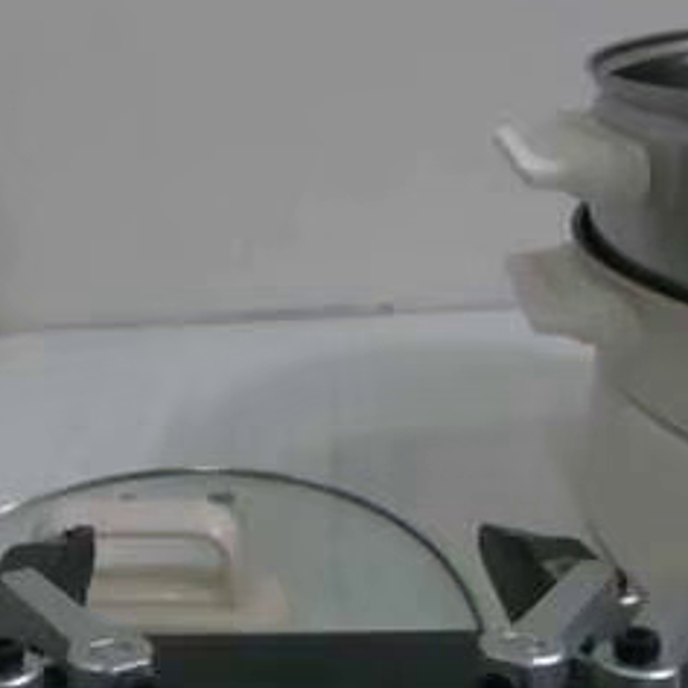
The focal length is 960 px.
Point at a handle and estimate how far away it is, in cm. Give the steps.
Location: (569, 158)
Opposite edges: (505, 155), (645, 155)
Size in the image = 645 - 505 = 140 px
Actual size ≈ 5.2 cm
Depth = focal length * actual size / size in the image = 960 * 5.2 / 140 = 35.7 cm
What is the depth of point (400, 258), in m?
0.734
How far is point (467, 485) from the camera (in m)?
0.512
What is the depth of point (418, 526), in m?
0.480
